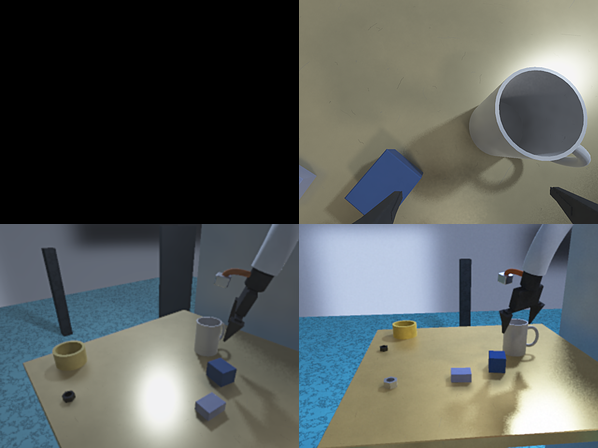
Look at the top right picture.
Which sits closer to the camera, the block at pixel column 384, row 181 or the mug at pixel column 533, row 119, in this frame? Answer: The block.
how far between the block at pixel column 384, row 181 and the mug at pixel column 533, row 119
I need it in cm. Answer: 17.6cm.
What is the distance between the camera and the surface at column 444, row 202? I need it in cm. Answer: 21.6cm.
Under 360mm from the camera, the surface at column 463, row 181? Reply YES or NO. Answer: YES.
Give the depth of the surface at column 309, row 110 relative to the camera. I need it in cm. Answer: 22.4cm.
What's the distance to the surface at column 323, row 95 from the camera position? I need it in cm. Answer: 22.9cm.
